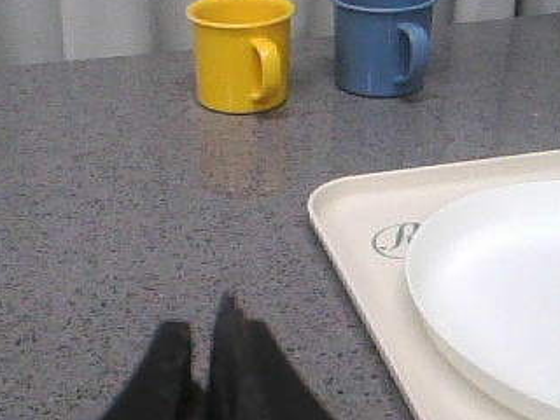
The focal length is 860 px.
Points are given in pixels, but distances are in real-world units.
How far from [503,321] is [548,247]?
0.233 ft

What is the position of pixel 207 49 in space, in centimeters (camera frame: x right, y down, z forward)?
(-5.1, -11.3, 59.8)

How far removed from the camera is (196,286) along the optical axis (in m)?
0.425

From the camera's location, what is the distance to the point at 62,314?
40.4 centimetres

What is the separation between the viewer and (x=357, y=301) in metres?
0.395

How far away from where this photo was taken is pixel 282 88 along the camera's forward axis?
0.617 m

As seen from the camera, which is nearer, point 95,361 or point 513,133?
point 95,361

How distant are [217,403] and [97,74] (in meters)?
0.616

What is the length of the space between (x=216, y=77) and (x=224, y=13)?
0.058 m

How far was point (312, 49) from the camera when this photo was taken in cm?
73.7

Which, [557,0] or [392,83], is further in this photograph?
[557,0]

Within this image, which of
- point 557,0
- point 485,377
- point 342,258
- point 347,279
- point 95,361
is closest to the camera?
point 485,377

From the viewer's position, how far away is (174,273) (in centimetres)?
43.6

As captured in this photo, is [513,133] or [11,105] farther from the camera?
[11,105]

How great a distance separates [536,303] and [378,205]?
0.375ft

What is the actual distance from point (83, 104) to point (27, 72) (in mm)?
96

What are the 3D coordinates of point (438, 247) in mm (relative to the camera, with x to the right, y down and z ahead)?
(78, 18, 433)

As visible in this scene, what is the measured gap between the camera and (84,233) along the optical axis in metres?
0.471

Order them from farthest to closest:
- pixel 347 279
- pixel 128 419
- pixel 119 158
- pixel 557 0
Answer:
pixel 557 0, pixel 119 158, pixel 347 279, pixel 128 419

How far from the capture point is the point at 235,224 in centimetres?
47.8

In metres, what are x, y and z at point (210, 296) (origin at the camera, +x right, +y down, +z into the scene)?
(-0.034, 0.042, 0.417)

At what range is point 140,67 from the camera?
0.708m

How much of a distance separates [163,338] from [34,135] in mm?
504
